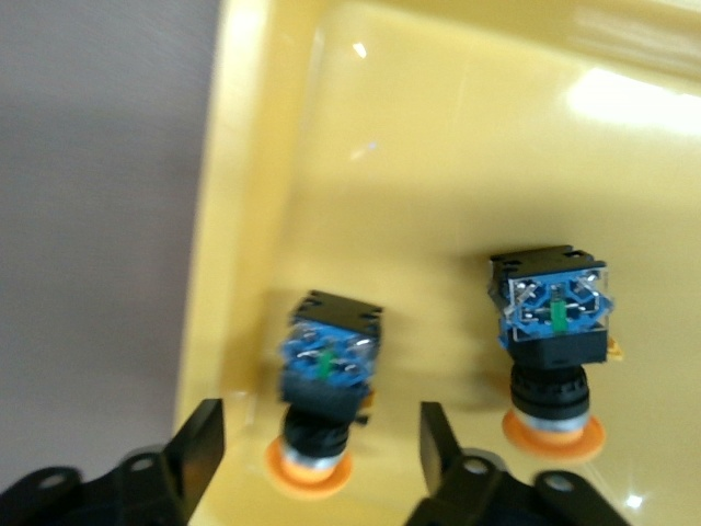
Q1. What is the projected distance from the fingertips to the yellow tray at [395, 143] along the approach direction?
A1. 0.9cm

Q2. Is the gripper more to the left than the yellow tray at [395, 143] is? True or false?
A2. True

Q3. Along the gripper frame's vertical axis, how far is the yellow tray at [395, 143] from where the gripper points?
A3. Up by 10.6cm

